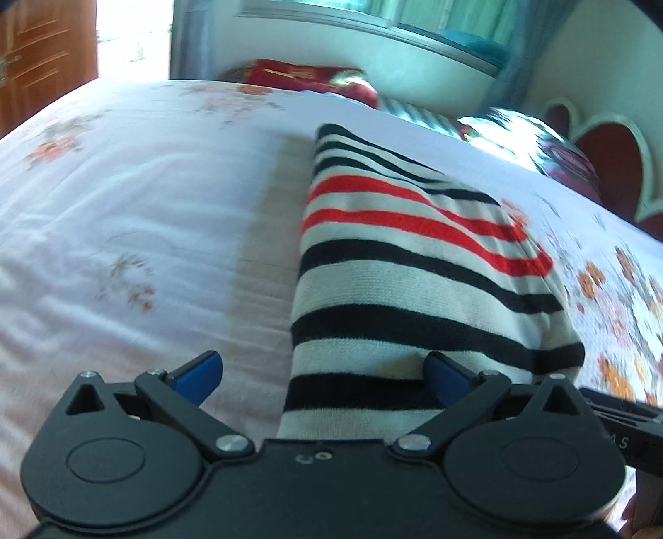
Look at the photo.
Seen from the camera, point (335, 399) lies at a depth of 13.1 cm.
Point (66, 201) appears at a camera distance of 20.6 cm.
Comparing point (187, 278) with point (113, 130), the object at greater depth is point (113, 130).
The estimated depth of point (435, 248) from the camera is 19.5 cm.
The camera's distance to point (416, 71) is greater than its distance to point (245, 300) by 124.6 cm.
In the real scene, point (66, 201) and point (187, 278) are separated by 16.4 cm, point to point.
